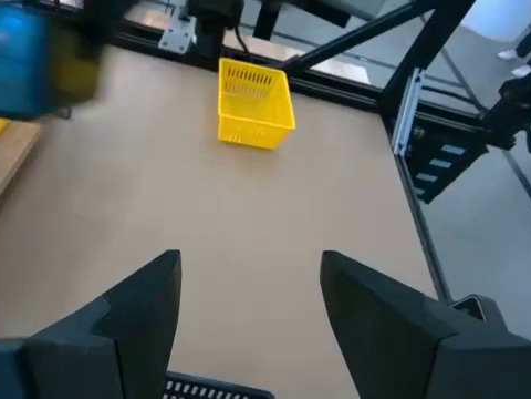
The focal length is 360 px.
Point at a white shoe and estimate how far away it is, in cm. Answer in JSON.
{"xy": [508, 55], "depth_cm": 263.7}
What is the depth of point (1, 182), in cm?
37.8
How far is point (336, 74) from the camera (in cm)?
74.5
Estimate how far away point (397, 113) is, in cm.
69.0
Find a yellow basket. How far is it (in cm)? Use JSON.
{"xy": [252, 125], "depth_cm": 53.4}
